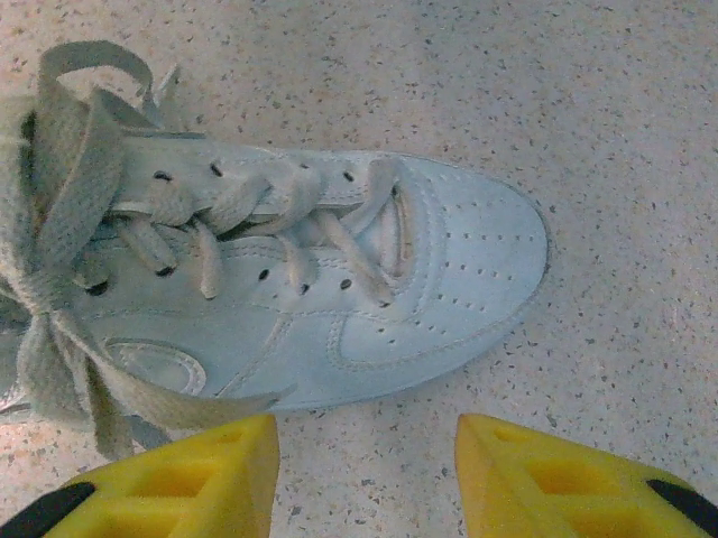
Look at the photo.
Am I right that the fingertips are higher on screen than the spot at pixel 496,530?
yep
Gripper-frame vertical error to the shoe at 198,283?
up: 2.3cm
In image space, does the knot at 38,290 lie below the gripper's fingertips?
nope
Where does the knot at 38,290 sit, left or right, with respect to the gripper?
left
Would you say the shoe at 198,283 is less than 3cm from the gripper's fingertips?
nope
